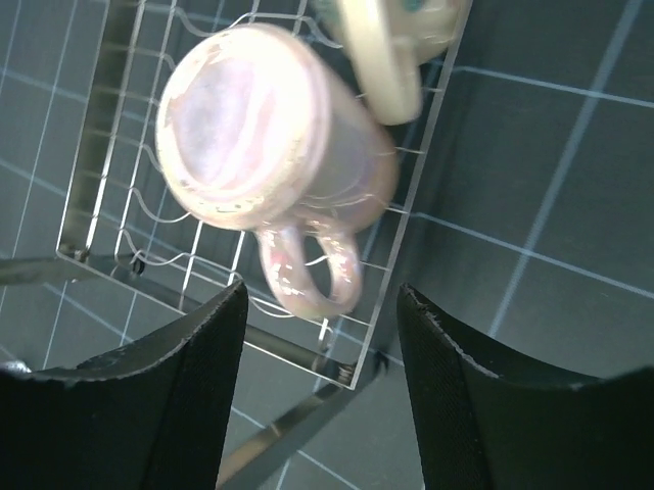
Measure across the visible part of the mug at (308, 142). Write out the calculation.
Physical span ~ 8.7 cm
Edge pixels: (224, 228), (354, 96)
Span in the image = sqrt((354 - 224)**2 + (228 - 96)**2) = 185 px
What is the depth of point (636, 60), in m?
0.246
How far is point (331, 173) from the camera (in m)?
0.171
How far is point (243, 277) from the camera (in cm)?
35.4
